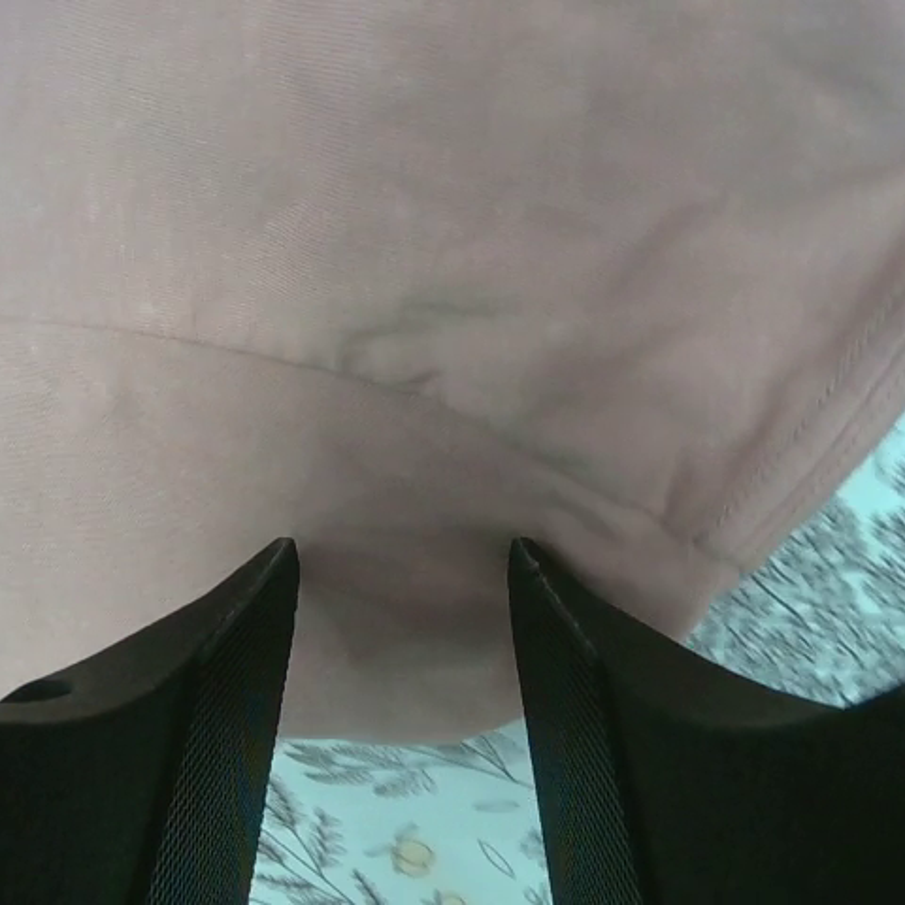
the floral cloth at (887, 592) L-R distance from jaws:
right 0.094 m
